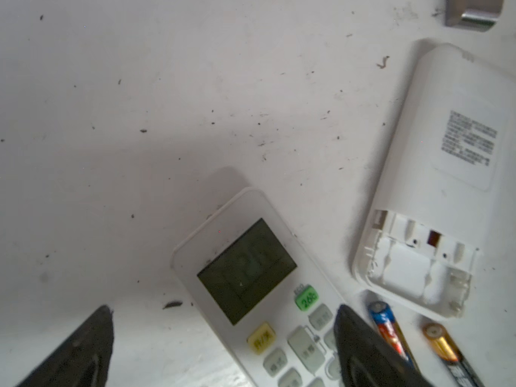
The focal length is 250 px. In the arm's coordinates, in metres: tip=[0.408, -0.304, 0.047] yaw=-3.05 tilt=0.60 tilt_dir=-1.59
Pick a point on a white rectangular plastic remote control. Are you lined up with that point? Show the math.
White rectangular plastic remote control: pixel (267, 300)
Going straight down, the gripper lands at: (216, 300)
Error right in the picture ≈ 0.023 m
Error up in the picture ≈ -0.001 m
Picture right, in the arm's axes = (cos(yaw), sin(yaw)) = (cos(-3.05), sin(-3.05)) = (-0.996, -0.091)
Picture up, in the arm's axes = (-sin(yaw), cos(yaw)) = (0.091, -0.996)
Move = error right × picture right + error up × picture up = 0.023 × (-0.996, -0.091) + (-0.001) × (0.091, -0.996) = (-0.023, -0.001) m
Target = tip + move = (0.408, -0.304) + (-0.023, -0.001) = (0.385, -0.305) m
Length of the move = √((-0.023)² + (-0.001)²) = 0.023 m
Lined up (within 0.02 m)? 0.023 ≥ 0.02, so no
